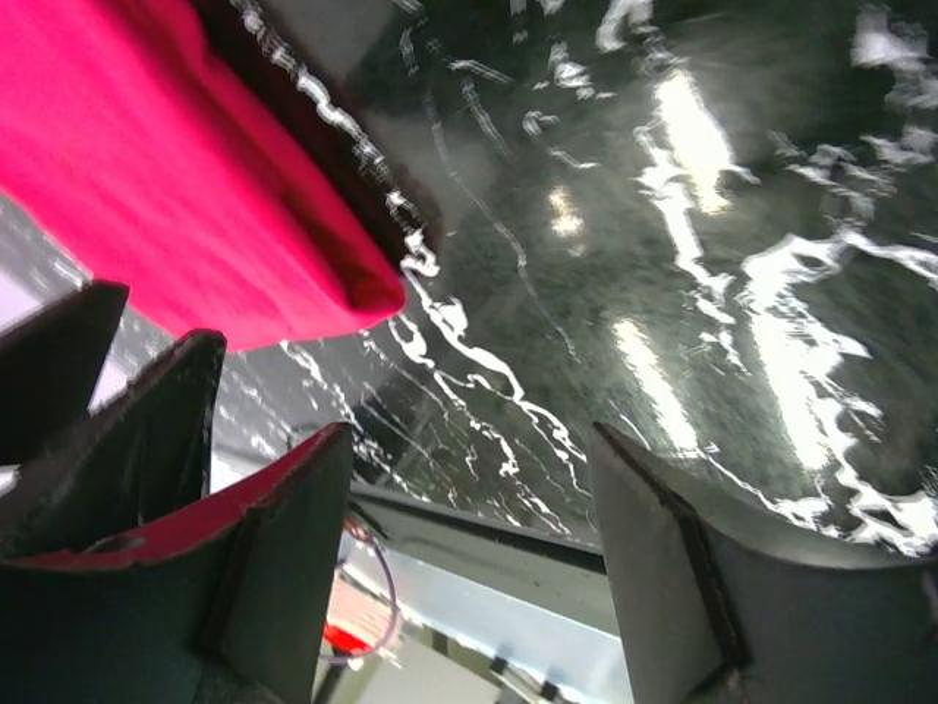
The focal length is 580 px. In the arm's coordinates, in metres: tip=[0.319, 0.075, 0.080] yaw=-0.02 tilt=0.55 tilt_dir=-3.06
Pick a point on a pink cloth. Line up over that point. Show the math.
Pink cloth: at (141, 153)
Where the gripper would land: (587, 262)
Gap right in the image ~ -0.182 m
Gap up in the image ~ -0.002 m
Image right, in the arm's axes = (cos(yaw), sin(yaw)) = (cos(-0.02), sin(-0.02)) = (1.000, -0.020)
Image up, in the arm's axes = (-sin(yaw), cos(yaw)) = (0.020, 1.000)
Move = gap right * image right + gap up * image up = -0.182 * (1.000, -0.020) + (-0.002) * (0.020, 1.000) = (-0.182, 0.002) m
New position = tip + move = (0.319, 0.075) + (-0.182, 0.002) = (0.137, 0.077) m
Length of the move = sqrt((-0.182)**2 + 0.002**2) = 0.182 m
Lined up before the move (within 0.02 m)? 0.182 >= 0.02, so no
